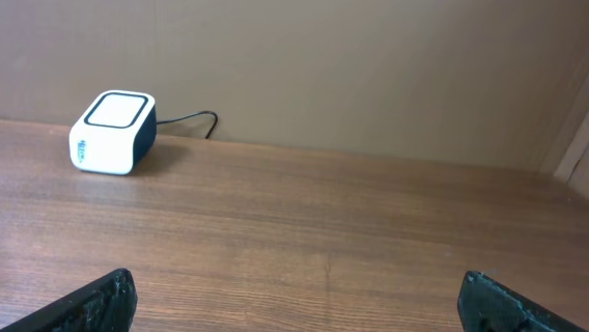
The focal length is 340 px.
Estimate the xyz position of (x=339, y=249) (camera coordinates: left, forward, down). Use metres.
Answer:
(-0.053, 0.394, 0.098)

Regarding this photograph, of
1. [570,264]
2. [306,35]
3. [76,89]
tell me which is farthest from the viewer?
[76,89]

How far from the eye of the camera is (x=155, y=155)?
21.68 inches

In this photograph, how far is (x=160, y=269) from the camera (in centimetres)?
33.7

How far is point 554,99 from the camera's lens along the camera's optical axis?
1.958 ft

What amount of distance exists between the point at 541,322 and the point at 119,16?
64.3 cm

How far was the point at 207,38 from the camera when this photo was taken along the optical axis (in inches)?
21.96

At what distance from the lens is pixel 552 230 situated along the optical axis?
1.579 feet

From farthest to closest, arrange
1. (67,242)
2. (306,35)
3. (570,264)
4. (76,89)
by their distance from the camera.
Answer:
(76,89) > (306,35) > (570,264) > (67,242)

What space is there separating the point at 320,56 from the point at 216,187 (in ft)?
0.92

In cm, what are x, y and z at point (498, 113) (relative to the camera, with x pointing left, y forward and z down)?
(-37.5, 61.0, -9.6)

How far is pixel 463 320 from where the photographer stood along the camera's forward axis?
0.09 meters

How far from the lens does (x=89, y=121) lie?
0.48 metres

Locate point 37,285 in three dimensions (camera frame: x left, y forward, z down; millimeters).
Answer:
(231, 302, 108)

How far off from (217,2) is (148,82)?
7.25 inches

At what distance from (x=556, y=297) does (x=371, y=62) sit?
0.41m

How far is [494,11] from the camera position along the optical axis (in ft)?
1.76

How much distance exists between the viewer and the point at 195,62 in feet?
1.89

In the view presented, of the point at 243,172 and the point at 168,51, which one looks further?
the point at 168,51

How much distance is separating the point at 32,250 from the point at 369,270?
34.9cm

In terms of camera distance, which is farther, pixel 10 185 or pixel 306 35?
pixel 306 35

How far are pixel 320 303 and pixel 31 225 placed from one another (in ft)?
1.07

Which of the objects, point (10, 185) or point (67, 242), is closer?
point (67, 242)
